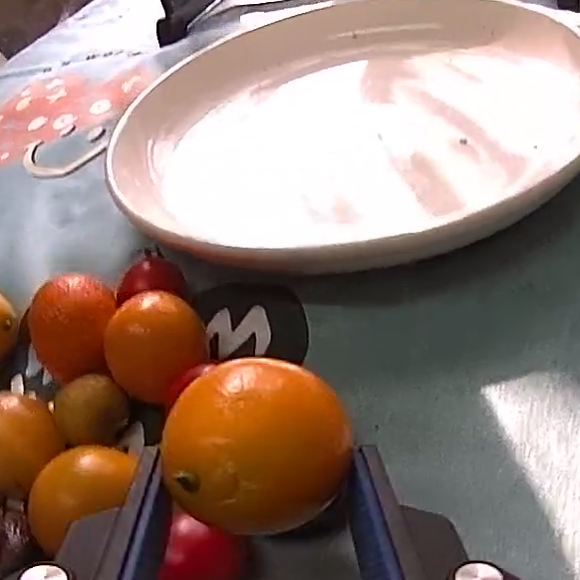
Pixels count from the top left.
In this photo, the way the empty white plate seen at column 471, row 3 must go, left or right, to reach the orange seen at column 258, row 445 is left.
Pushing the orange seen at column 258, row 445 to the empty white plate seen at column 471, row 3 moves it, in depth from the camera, farther
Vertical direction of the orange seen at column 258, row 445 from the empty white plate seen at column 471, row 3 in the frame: down
